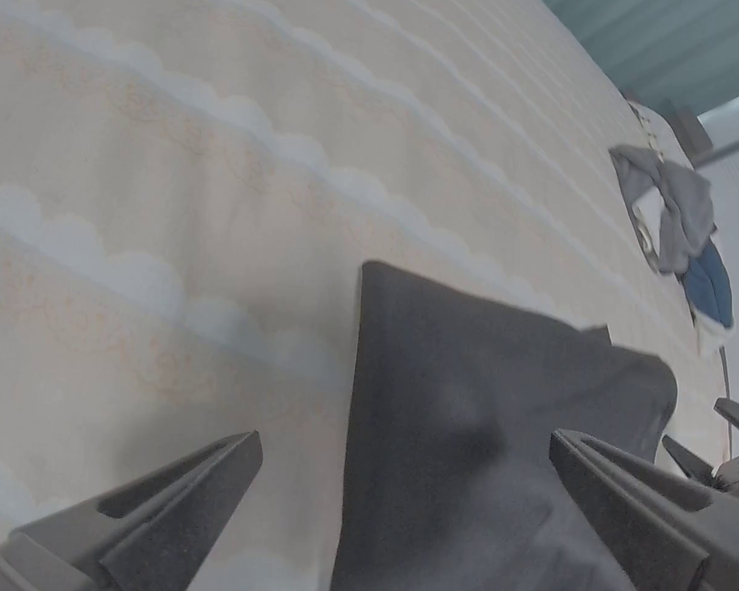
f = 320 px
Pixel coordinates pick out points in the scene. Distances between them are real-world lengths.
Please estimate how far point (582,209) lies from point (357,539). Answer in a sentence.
Point (357,539) lies at a distance from point (582,209) of about 31.4 cm.
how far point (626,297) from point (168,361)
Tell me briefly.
The 3D distance between point (626,297) and point (168,361) comes to 37.8 cm.
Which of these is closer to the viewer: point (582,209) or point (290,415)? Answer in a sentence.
For point (582,209) versus point (290,415), closer to the camera is point (290,415).
